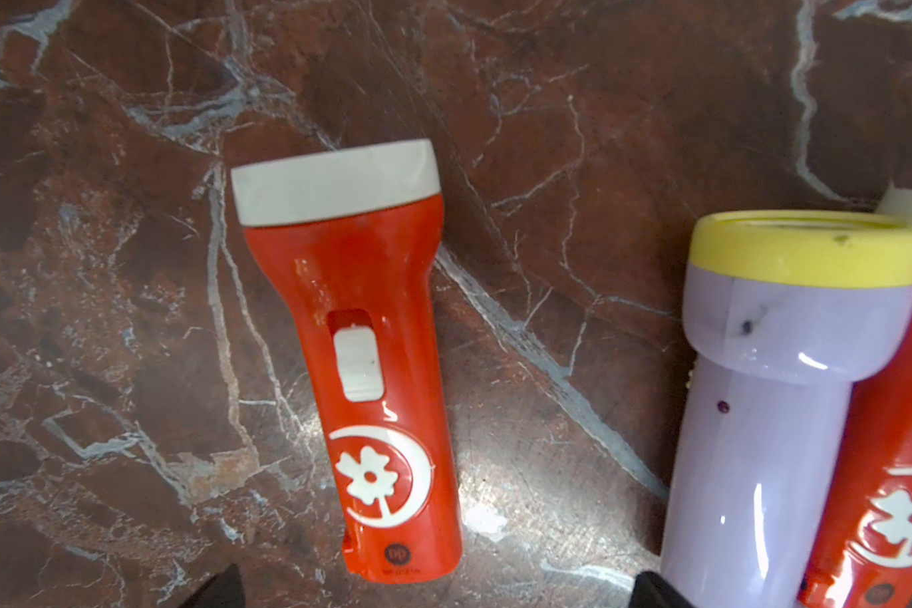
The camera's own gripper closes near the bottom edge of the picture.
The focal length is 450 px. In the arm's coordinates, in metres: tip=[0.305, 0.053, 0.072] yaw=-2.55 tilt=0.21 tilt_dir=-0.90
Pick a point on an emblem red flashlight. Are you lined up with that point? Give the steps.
Emblem red flashlight: at (342, 213)
Going straight down, the gripper lands at: (436, 502)
Gap right in the picture ≈ -0.018 m
Gap up in the picture ≈ 0.074 m
Picture right, in the arm's axes = (cos(yaw), sin(yaw)) = (cos(-2.55), sin(-2.55)) = (-0.830, -0.558)
Picture up, in the arm's axes = (-sin(yaw), cos(yaw)) = (0.558, -0.830)
Move = gap right · picture right + gap up · picture up = -0.018 · (-0.830, -0.558) + 0.074 · (0.558, -0.830) = (0.056, -0.051) m
Target = tip + move = (0.305, 0.053) + (0.056, -0.051) = (0.361, 0.002) m
Length of the move = √(0.056² + (-0.051)²) = 0.076 m
Lined up (within 0.02 m)? 0.076 ≥ 0.02, so no
